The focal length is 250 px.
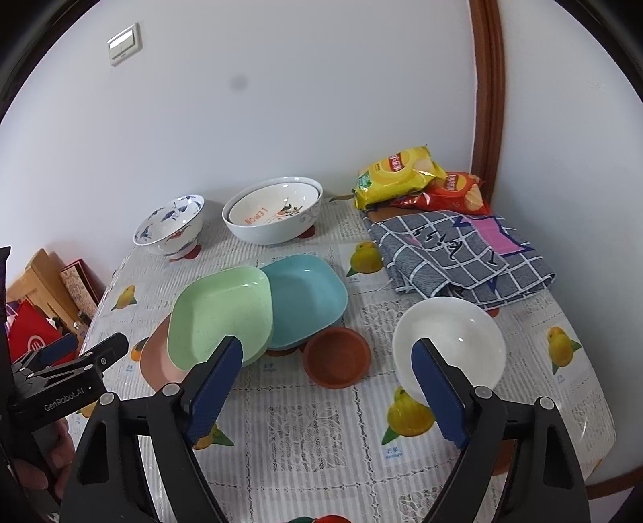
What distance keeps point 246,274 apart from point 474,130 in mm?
636

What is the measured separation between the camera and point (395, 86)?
0.410 metres

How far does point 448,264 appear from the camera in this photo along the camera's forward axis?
0.320 meters

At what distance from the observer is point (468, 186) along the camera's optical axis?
39.9 cm

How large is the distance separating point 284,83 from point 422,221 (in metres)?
0.386

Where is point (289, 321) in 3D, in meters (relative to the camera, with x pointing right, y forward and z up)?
(-0.049, 0.319, -0.062)

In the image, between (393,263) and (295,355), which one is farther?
(393,263)

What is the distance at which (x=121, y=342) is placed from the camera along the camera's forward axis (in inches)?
5.51

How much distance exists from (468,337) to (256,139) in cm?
52.4

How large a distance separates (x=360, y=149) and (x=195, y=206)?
0.396 meters

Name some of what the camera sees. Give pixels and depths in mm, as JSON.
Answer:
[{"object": "inner white bowl", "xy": [277, 211], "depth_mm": 510}, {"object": "chip packet", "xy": [395, 177], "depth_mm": 424}]

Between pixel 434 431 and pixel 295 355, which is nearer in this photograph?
pixel 434 431

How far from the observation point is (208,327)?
288 mm

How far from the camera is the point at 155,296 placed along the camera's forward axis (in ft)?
1.266

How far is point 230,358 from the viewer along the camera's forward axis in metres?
0.097

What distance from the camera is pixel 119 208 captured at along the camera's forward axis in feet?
1.589

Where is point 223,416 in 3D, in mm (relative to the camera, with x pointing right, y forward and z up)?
(-119, 233, -164)

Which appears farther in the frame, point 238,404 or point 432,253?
point 432,253
